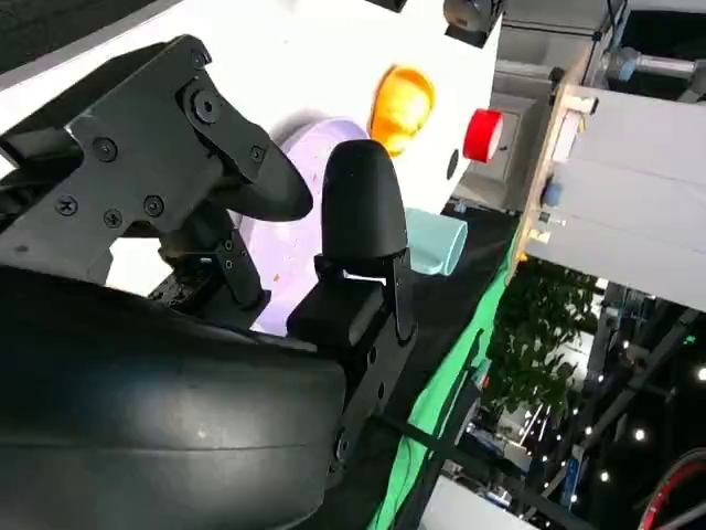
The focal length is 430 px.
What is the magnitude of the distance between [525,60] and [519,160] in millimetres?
626

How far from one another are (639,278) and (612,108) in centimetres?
90.4

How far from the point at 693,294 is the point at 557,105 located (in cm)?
122.0

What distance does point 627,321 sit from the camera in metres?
4.442

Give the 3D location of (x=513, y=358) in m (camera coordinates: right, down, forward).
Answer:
(1.438, 0.799, 3.874)

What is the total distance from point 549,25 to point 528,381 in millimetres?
2931

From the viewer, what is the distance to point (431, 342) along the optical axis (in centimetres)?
98.7

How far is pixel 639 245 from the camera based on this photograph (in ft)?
6.950

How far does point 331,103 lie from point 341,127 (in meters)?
0.024

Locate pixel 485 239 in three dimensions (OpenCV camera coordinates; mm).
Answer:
(355, -82, 1160)

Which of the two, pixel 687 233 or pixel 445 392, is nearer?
pixel 445 392

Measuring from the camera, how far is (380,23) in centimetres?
40.2

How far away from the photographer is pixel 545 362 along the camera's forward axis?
3.966 m

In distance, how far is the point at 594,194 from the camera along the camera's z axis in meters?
2.066

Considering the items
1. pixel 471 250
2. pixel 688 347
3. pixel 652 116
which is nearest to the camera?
pixel 471 250

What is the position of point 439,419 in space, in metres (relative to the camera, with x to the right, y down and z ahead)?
(0.212, 0.369, 1.063)

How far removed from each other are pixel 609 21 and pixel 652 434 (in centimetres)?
429.1

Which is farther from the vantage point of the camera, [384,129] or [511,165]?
[511,165]

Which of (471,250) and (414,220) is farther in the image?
(471,250)

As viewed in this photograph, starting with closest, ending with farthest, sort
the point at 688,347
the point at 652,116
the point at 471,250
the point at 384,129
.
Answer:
1. the point at 384,129
2. the point at 471,250
3. the point at 652,116
4. the point at 688,347

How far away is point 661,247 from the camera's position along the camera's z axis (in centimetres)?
207.7

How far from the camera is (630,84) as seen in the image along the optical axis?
222.7 centimetres

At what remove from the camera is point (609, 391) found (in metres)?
4.655
